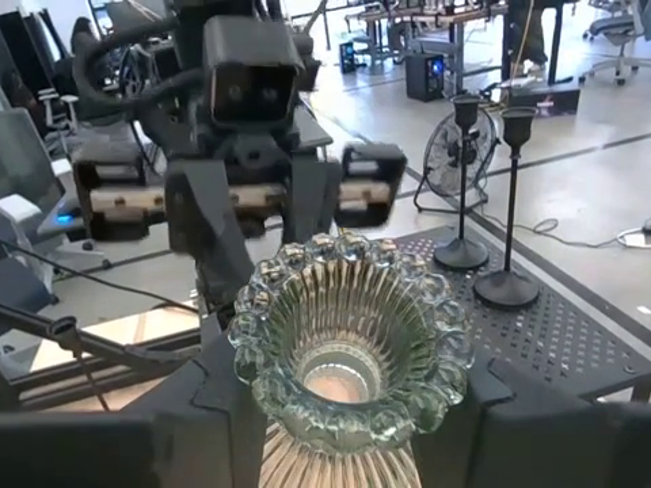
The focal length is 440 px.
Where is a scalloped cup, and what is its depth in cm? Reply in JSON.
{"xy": [349, 330], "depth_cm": 8.5}
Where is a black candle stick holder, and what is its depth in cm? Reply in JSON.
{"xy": [460, 252], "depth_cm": 55.9}
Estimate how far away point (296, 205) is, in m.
0.225
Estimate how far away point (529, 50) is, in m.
4.125
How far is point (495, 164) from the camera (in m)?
3.223
